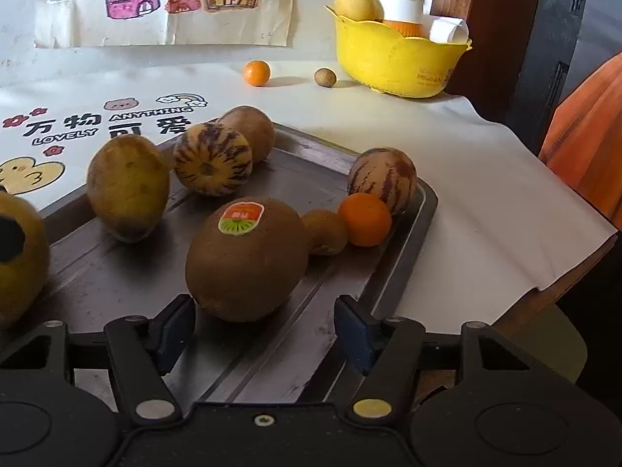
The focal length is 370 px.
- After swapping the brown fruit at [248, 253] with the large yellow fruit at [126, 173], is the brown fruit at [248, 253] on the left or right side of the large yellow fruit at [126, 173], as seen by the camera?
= left
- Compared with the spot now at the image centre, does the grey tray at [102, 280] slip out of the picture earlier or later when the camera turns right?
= earlier
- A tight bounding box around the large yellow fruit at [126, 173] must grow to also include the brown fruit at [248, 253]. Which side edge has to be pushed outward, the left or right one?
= right
